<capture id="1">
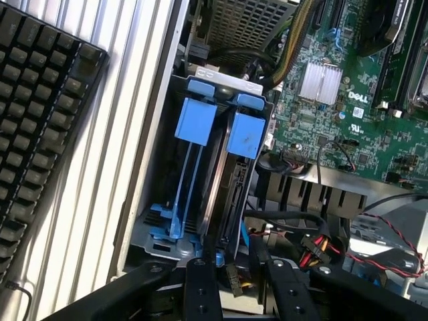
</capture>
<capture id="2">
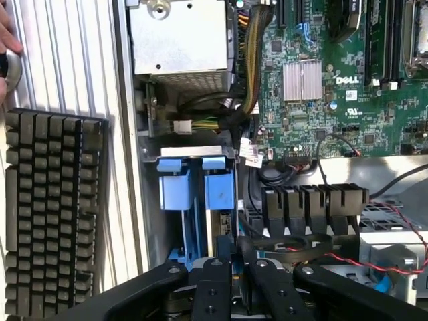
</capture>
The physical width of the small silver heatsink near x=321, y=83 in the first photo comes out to 4.3 centimeters.
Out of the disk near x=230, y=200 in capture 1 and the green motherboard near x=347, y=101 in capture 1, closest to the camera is the disk.
